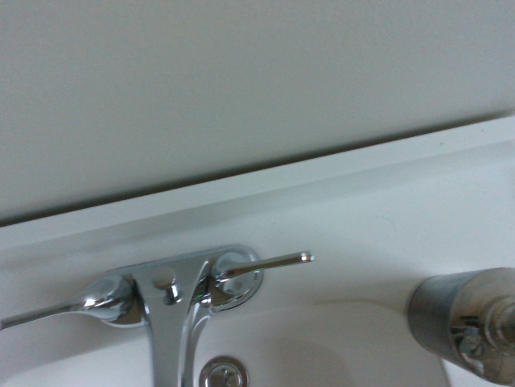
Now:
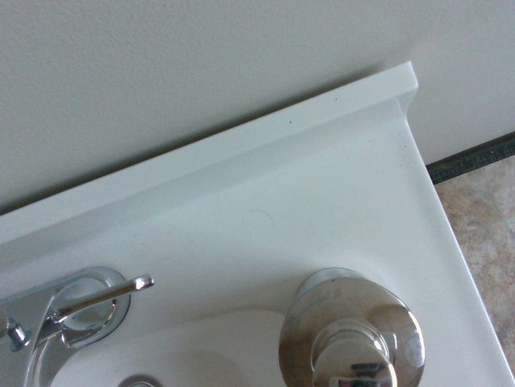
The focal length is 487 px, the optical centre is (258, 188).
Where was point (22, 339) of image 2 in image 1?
[175, 296]
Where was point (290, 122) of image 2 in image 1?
[439, 143]
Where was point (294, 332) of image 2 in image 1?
[466, 304]
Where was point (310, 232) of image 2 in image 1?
[427, 243]
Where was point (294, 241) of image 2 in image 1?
[413, 248]
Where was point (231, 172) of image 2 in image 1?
[368, 181]
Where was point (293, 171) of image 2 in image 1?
[417, 188]
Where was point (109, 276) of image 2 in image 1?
[251, 253]
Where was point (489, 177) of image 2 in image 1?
out of view
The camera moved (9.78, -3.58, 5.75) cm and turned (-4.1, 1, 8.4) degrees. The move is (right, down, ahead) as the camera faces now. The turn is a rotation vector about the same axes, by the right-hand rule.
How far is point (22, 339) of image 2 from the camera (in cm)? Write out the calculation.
Match in image 1: (175, 296)
Lens distortion: small
With the camera's turn undone = (175, 296) rotated by (4.1, -1, -8.4) degrees = (181, 272)
Parallax in x = 181 - 22 = 159 px
Pixels from centre = 181 - 258 = -77 px
Depth = (focal length * move right - pixels from centre * move ahead) / parallax = (487 * 9.78 - (-77) * 5.75) / 159 = (4762.86 - (-442.75)) / 159 = 5205.61 / 159 = 32.7 cm
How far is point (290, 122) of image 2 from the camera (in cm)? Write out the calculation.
Match in image 1: (439, 143)
Lens distortion: small
With the camera's turn undone = (439, 143) rotated by (4.1, -1, -8.4) degrees = (420, 82)
Parallax in x = 420 - 290 = 130 px
Pixels from centre = 420 - 258 = 162 px
Depth = (focal length * move right - pixels from centre * move ahead) / parallax = (487 * 9.78 - 162 * 5.75) / 130 = (4762.86 - 931.5) / 130 = 3831.36 / 130 = 29.5 cm
